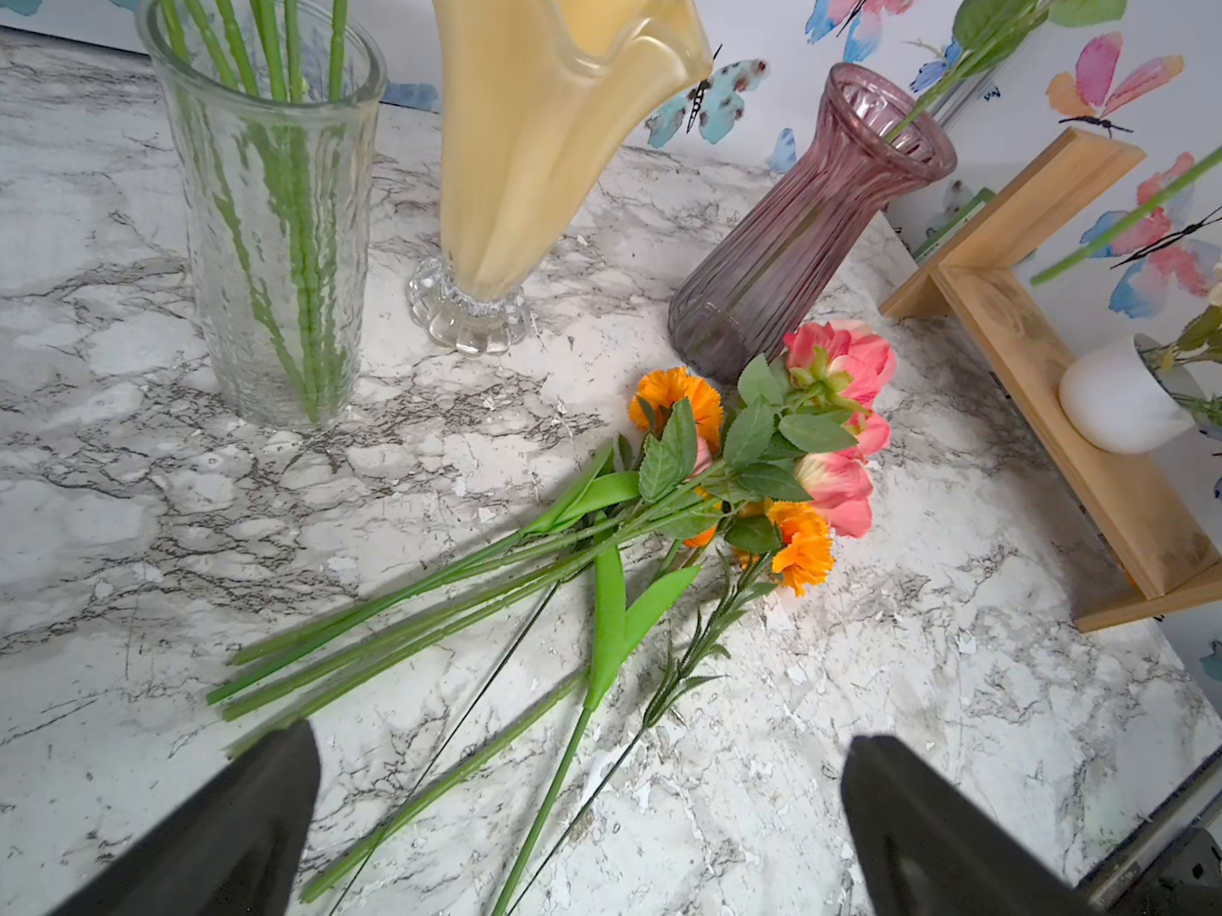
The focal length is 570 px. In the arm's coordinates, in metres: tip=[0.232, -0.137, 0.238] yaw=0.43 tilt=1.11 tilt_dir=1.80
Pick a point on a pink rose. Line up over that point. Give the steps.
Pink rose: pixel (838, 354)
Going straight down, the gripper lands at: (399, 824)
Error right in the picture ≈ 0.261 m
Error up in the picture ≈ 0.275 m
Picture right, in the arm's axes = (cos(yaw), sin(yaw)) = (cos(0.43), sin(0.43)) = (0.909, 0.417)
Picture up, in the arm's axes = (-sin(yaw), cos(yaw)) = (-0.417, 0.909)
Move = error right × picture right + error up × picture up = 0.261 × (0.909, 0.417) + 0.275 × (-0.417, 0.909) = (0.123, 0.359) m
New position = tip + move = (0.232, -0.137) + (0.123, 0.359) = (0.355, 0.222) m
Length of the move = √(0.123² + 0.359²) = 0.379 m
Already lined up (within 0.02 m)? 0.379 ≥ 0.02, so no
